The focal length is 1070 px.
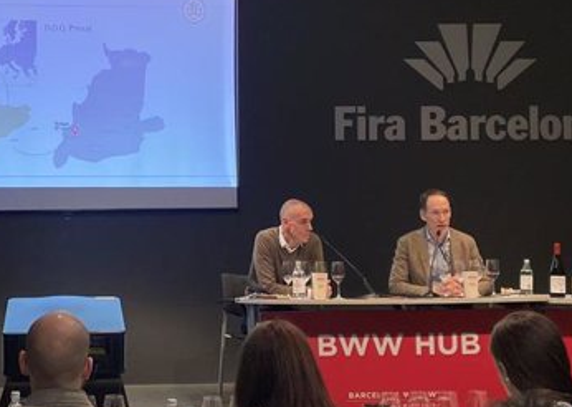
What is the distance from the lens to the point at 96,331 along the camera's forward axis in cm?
557

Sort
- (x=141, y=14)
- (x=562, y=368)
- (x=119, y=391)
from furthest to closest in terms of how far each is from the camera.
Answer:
1. (x=141, y=14)
2. (x=119, y=391)
3. (x=562, y=368)

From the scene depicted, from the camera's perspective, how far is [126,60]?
7.75 metres

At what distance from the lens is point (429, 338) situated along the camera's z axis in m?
6.02

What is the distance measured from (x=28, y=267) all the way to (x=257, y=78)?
2.21m

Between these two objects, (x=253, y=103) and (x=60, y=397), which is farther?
(x=253, y=103)

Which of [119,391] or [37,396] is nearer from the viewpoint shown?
[37,396]

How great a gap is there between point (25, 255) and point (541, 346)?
547cm

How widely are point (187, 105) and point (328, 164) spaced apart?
117 centimetres

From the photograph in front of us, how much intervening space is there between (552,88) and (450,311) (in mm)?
3030

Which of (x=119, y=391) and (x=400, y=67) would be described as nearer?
(x=119, y=391)

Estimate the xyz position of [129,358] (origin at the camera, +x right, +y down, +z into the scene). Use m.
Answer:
(-1.17, 1.16, 7.88)

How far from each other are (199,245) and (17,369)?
8.51 ft

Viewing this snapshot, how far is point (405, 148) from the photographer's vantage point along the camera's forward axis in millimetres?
8268

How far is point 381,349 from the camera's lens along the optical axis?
19.6 ft

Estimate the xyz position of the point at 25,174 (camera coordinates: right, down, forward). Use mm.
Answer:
(-1887, -212, 7625)

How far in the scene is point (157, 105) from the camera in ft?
25.5

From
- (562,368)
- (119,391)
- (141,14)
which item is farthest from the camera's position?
(141,14)

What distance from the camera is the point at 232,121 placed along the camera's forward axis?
794cm

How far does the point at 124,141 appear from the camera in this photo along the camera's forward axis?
305 inches

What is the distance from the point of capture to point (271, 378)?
288cm

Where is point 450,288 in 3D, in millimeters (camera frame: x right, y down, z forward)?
(925, 483, 6088)

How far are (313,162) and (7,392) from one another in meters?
3.99
